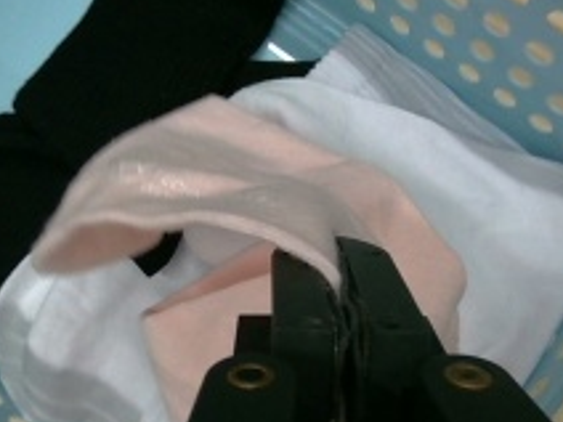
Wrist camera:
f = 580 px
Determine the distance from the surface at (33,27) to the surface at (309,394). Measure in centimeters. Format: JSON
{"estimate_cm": 22.5}
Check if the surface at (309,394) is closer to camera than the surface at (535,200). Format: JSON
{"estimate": true}
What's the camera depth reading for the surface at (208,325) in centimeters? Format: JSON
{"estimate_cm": 17.2}
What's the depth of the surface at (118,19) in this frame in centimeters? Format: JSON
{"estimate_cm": 23.3}
